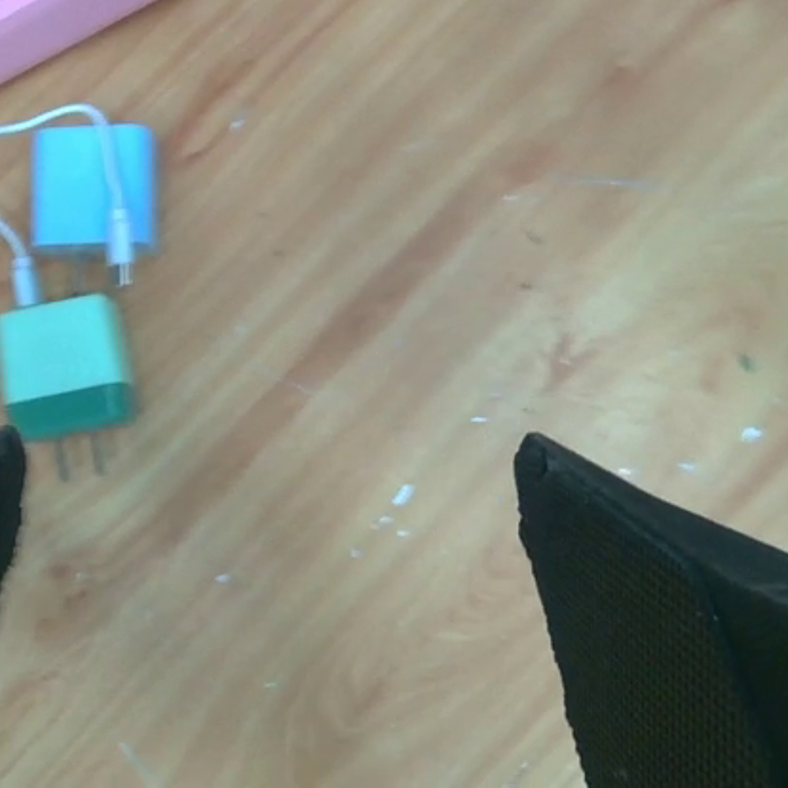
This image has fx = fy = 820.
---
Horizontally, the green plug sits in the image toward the left.
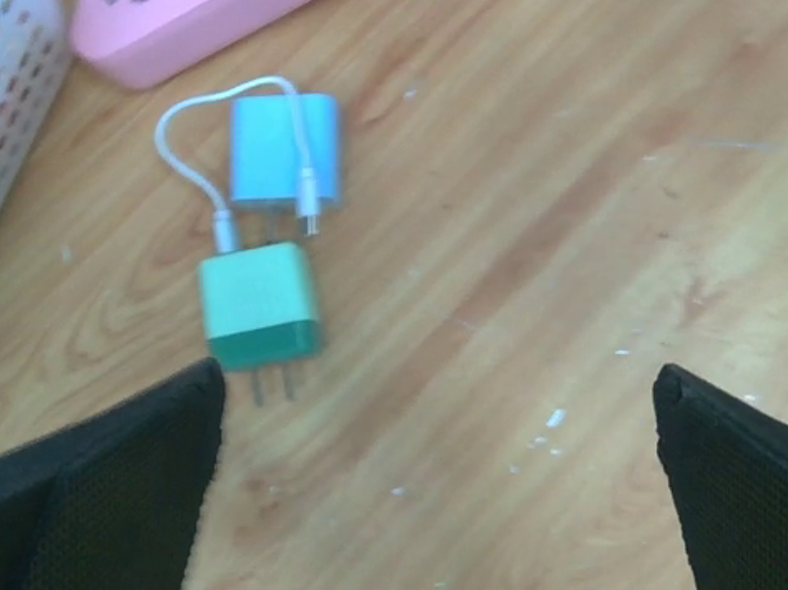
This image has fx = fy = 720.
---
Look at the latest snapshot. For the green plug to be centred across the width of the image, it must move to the right.
